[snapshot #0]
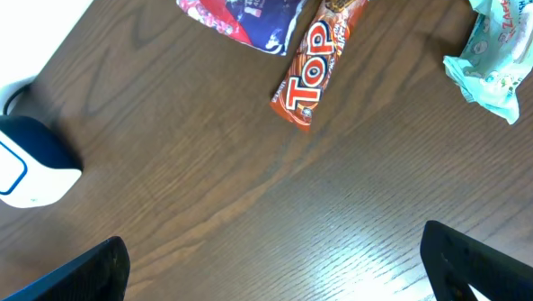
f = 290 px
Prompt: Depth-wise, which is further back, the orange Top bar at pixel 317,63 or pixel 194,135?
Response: pixel 194,135

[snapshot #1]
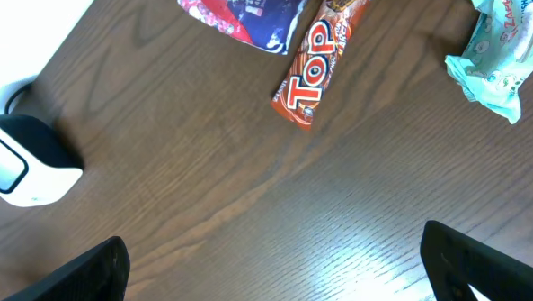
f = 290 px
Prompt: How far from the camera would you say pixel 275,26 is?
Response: 26.6 cm

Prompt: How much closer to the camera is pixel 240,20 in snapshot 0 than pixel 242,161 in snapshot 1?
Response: 7.5 cm

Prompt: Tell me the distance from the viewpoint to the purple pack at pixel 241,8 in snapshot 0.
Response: 26.8 cm

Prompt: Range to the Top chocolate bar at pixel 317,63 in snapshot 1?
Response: 29.0 cm

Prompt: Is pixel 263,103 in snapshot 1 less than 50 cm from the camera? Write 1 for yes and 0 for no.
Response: 1

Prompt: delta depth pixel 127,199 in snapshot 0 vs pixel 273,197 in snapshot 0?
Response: 6.6 cm

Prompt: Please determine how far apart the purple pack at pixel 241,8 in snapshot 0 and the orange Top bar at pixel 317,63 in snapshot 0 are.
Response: 9.0 cm

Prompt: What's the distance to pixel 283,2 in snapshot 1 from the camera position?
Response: 26.0 cm

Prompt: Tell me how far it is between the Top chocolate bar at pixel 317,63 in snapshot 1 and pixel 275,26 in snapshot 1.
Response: 5.6 cm

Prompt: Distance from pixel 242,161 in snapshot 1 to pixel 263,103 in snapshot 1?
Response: 7.1 cm

